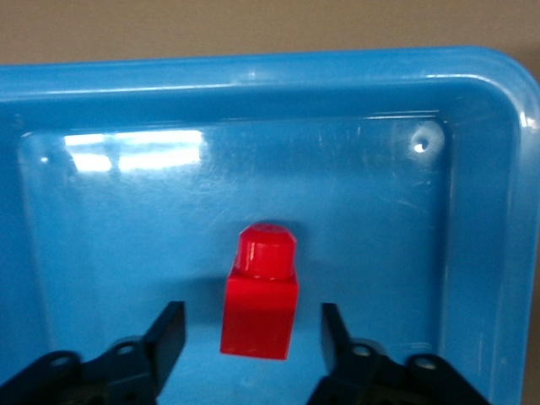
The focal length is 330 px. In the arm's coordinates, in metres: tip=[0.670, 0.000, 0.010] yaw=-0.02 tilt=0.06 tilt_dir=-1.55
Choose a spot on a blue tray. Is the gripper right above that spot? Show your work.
Blue tray: pixel (396, 158)
Going straight down, the gripper lands at: (252, 329)
Error right in the image ≈ 0.073 m
Error up in the image ≈ 0.084 m
Image right, in the arm's axes = (cos(yaw), sin(yaw)) = (cos(-0.02), sin(-0.02)) = (1.000, -0.020)
Image up, in the arm's axes = (-sin(yaw), cos(yaw)) = (0.020, 1.000)
Move = error right × image right + error up × image up = 0.073 × (1.000, -0.020) + 0.084 × (0.020, 1.000) = (0.075, 0.083) m
Goal = tip + move = (0.670, 0.000) + (0.075, 0.083) = (0.745, 0.083) m
Length of the move = √(0.075² + 0.083²) = 0.112 m
Lined up (within 0.02 m)? 0.112 ≥ 0.02, so no
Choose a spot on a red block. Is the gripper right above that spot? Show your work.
Red block: pixel (261, 293)
Going straight down, the gripper lands at: (252, 329)
Error right in the image ≈ 0.006 m
Error up in the image ≈ 0.028 m
Image right, in the arm's axes = (cos(yaw), sin(yaw)) = (cos(-0.02), sin(-0.02)) = (1.000, -0.020)
Image up, in the arm's axes = (-sin(yaw), cos(yaw)) = (0.020, 1.000)
Move = error right × image right + error up × image up = 0.006 × (1.000, -0.020) + 0.028 × (0.020, 1.000) = (0.007, 0.028) m
Goal = tip + move = (0.670, 0.000) + (0.007, 0.028) = (0.677, 0.028) m
Length of the move = √(0.007² + 0.028²) = 0.029 m
Lined up (within 0.02 m)? 0.029 ≥ 0.02, so no
